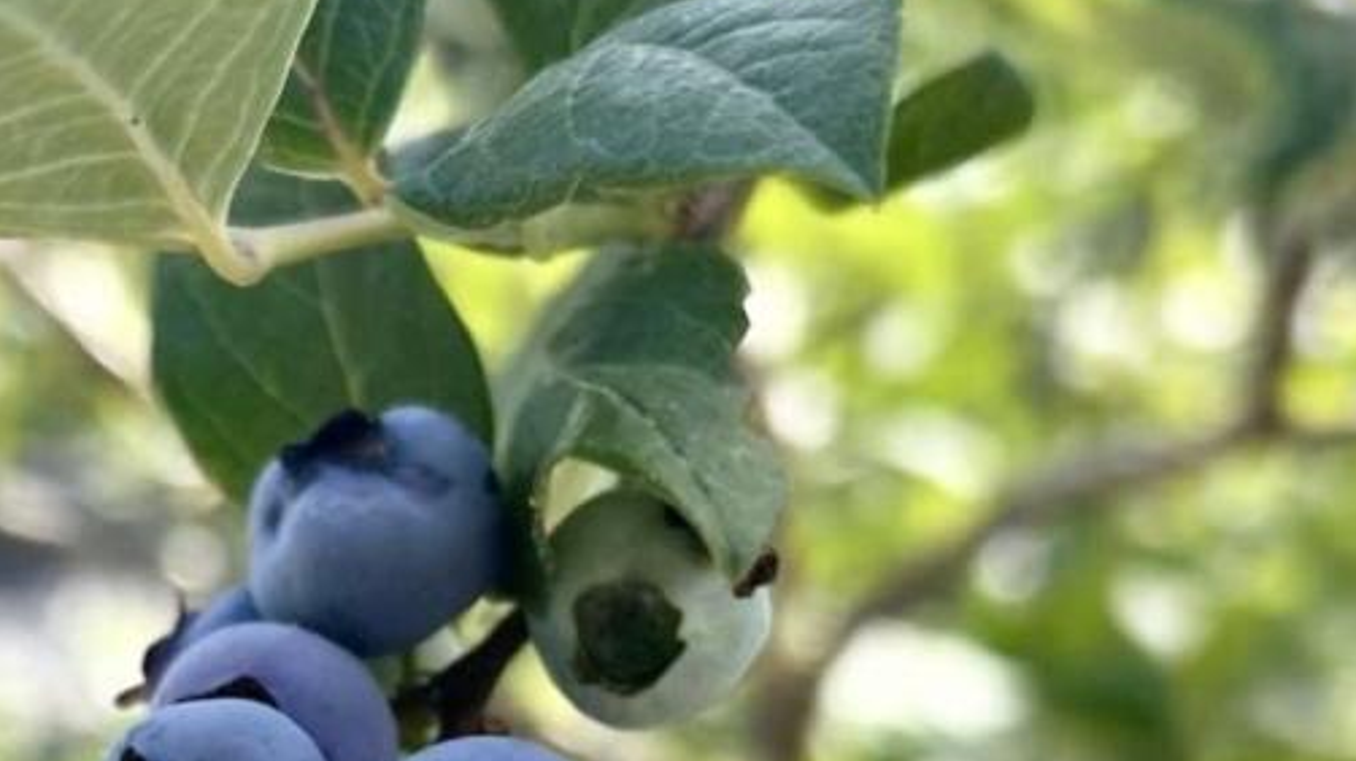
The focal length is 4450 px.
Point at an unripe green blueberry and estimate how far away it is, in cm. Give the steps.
Pixel: (641, 616)
Edge pixels: (565, 519), (717, 702)
Size in the image = √((717 − 565)² + (702 − 519)²) = 238 px
Real size ≈ 1.2 cm
Distance = focal length × real size / size in the image = 4450 × 1.2 / 238 = 22.4 cm
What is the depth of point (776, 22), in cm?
20.7
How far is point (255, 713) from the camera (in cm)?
22.0
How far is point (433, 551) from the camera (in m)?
0.229
